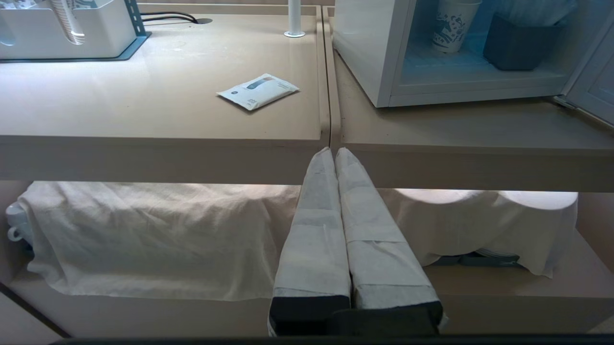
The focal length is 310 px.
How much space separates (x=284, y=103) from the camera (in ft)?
1.813

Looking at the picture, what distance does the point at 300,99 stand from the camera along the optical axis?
1.846ft

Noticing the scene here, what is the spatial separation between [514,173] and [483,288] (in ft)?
1.512

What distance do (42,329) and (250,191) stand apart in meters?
0.815

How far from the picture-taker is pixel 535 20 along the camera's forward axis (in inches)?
19.87

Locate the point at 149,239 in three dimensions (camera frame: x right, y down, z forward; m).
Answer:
(-0.396, 0.158, 0.797)

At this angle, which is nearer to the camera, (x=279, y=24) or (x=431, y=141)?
(x=431, y=141)

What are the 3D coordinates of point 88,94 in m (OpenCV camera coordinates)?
(-0.395, -0.152, 0.570)

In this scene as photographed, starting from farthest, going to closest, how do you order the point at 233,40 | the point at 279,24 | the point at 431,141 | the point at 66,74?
1. the point at 279,24
2. the point at 233,40
3. the point at 66,74
4. the point at 431,141

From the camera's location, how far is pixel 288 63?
2.265 ft

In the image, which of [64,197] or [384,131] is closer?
[384,131]

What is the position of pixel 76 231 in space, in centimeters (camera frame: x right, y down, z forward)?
(-58.8, 13.9, 80.5)

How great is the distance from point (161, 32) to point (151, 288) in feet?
2.227

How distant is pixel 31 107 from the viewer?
53.6cm

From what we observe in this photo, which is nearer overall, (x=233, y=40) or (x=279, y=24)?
(x=233, y=40)

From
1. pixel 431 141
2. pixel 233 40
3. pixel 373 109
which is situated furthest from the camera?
pixel 233 40

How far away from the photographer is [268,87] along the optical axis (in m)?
0.586

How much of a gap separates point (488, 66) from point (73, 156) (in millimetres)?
720

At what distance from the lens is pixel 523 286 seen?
0.835 m

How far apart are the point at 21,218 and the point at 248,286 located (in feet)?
1.937

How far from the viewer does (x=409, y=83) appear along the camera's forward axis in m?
0.505

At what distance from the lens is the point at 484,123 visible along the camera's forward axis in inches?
20.25

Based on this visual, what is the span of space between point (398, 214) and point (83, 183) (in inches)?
32.09
